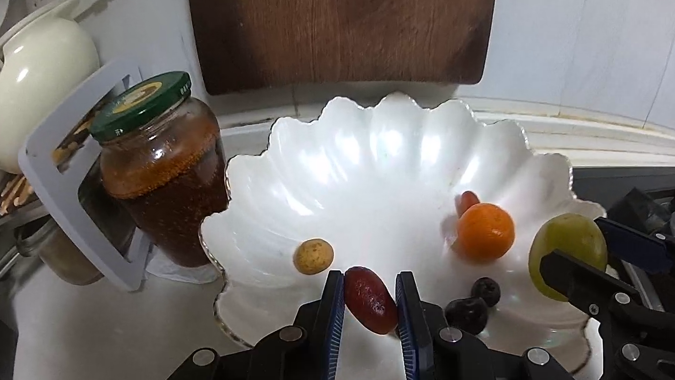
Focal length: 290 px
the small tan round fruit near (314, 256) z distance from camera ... 19.7 cm
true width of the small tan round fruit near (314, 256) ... 3.0 cm
